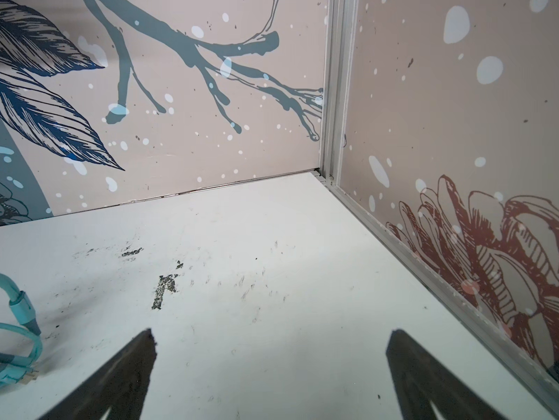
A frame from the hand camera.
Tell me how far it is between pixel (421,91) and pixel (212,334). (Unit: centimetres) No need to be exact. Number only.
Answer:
37
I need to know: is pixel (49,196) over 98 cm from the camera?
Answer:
no
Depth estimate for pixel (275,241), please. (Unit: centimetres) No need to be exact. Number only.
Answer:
34
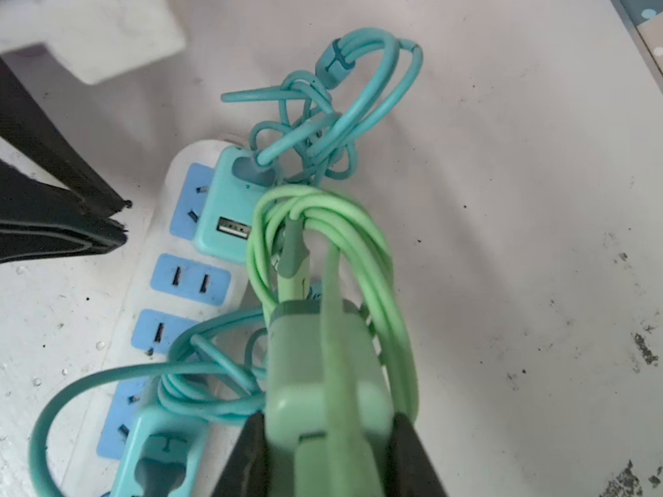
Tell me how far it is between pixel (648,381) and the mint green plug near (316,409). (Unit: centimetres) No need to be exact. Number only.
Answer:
33
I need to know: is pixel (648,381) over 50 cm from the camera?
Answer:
no
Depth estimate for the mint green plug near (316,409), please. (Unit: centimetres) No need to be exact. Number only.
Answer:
9
